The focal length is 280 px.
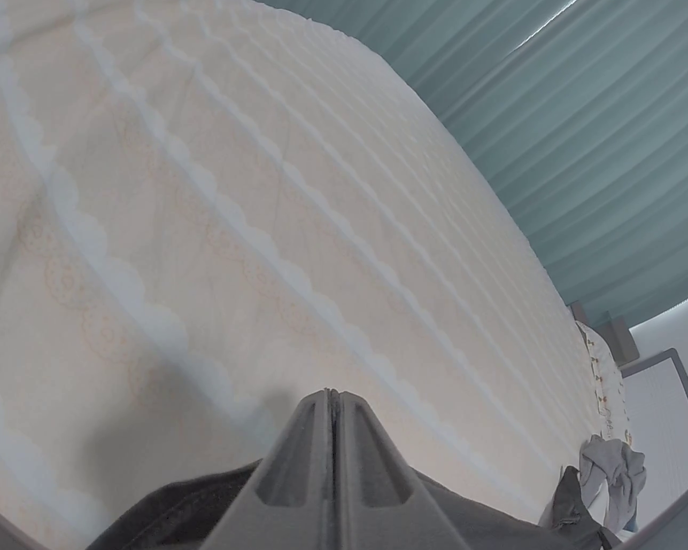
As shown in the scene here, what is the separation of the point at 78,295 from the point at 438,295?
286 mm

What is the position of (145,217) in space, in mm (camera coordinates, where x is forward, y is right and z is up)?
(121, -102, 28)

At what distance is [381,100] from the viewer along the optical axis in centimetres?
52.4

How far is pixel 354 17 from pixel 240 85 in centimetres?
139.9

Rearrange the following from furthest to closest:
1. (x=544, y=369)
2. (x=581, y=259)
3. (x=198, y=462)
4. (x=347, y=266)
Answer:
(x=581, y=259) → (x=544, y=369) → (x=347, y=266) → (x=198, y=462)

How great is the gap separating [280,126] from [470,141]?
1.259 metres

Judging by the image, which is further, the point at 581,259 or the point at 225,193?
the point at 581,259

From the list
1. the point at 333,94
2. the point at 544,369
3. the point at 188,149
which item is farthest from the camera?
the point at 544,369

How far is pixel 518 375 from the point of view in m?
0.343

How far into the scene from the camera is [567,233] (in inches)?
46.94

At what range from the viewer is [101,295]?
9.4 centimetres

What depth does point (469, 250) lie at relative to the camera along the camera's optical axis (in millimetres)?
417

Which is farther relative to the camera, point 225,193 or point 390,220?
point 390,220

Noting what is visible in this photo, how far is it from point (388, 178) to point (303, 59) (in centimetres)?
25.1

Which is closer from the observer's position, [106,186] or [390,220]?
[106,186]

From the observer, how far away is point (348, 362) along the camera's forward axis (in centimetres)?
16.8

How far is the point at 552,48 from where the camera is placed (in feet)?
2.622

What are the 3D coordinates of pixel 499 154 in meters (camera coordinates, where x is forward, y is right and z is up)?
(1.153, 0.747, 0.562)

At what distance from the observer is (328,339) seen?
0.546ft

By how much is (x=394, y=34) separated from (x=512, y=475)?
5.214ft

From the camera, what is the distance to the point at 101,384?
8.1 centimetres

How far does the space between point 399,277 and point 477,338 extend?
13.7 centimetres

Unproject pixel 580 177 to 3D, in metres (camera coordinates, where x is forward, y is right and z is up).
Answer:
(1.031, 1.129, 0.441)
